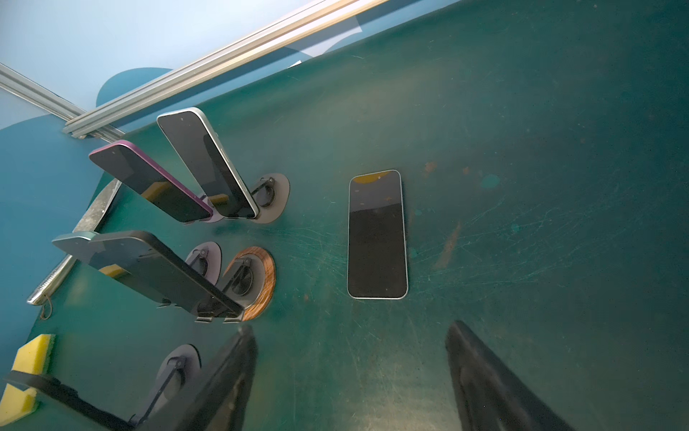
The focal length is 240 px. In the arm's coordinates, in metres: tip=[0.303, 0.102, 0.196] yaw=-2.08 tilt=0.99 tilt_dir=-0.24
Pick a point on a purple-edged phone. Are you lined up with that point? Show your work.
Purple-edged phone: at (120, 159)
Spot straight below the gripper: (411, 330)
Offset right in the image ≈ -0.310 m
Offset up in the image ≈ 0.180 m
Image right, in the arm's axes = (cos(yaw), sin(yaw)) = (cos(-2.08), sin(-2.08)) = (-0.487, -0.873)
Image up, in the arm's axes = (-sin(yaw), cos(yaw)) = (0.873, -0.487)
Move = offset right * image right + offset up * image up = -0.310 * (-0.487, -0.873) + 0.180 * (0.873, -0.487) = (0.308, 0.183) m
Goal = tip + move = (0.303, 0.102) + (0.308, 0.183) = (0.611, 0.285) m
Distance to move = sqrt(0.308^2 + 0.183^2) = 0.358 m
Lined up (within 0.02 m)? 0.358 >= 0.02, so no
